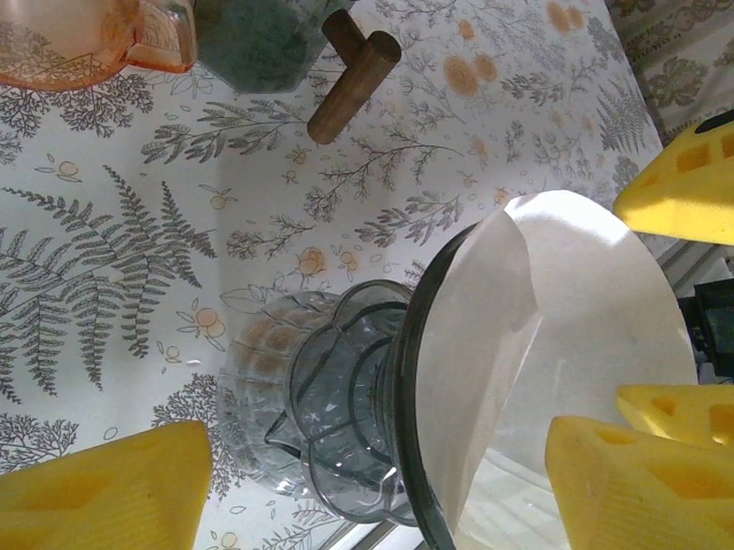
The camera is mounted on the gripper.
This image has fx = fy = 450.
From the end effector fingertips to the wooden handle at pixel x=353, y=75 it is 20.0 cm.
